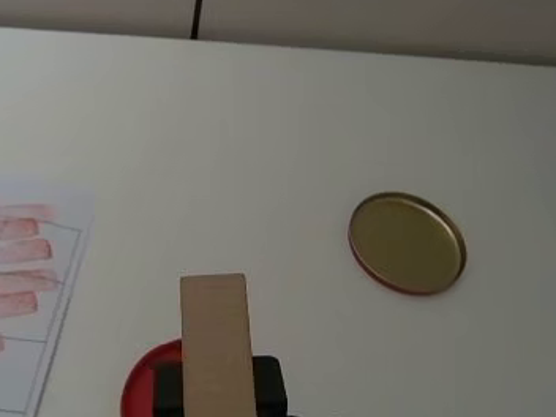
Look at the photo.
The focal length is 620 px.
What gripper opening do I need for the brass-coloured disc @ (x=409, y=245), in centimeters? The brass-coloured disc @ (x=409, y=245) is approximately 7 cm in width.
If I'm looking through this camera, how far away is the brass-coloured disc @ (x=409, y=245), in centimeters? The range from the camera to the brass-coloured disc @ (x=409, y=245) is 34 cm.
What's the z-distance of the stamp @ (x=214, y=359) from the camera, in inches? The stamp @ (x=214, y=359) appears at a camera distance of 6 in.
